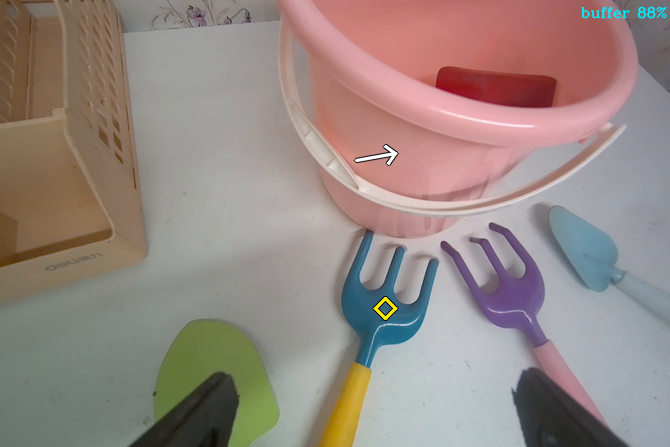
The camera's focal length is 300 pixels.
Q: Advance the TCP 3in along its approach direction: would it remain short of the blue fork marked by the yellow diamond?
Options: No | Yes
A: Yes
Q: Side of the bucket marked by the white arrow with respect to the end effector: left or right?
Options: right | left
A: right
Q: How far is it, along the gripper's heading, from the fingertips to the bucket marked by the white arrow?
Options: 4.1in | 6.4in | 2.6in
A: 4.1in
